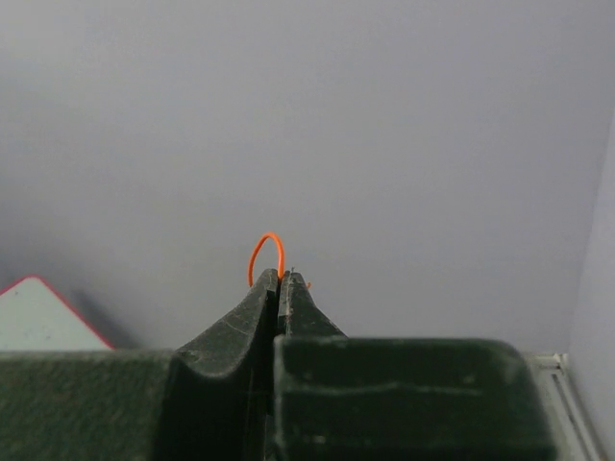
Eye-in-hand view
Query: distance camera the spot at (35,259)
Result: around 0.925 meters
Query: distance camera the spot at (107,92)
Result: around 0.681 meters
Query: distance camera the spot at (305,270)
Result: around 0.808 meters
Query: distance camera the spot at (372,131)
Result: around 0.643 meters
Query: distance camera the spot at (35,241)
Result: around 0.896 meters
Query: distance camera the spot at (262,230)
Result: around 0.779 meters
